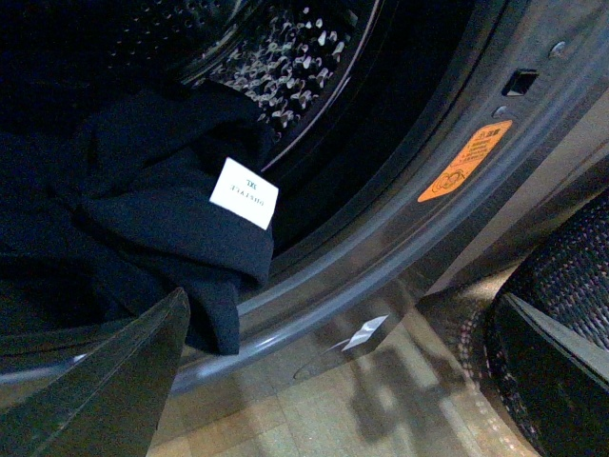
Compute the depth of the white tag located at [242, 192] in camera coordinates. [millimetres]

212 mm.

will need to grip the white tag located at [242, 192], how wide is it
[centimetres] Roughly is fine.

I'd put it at 4 cm.

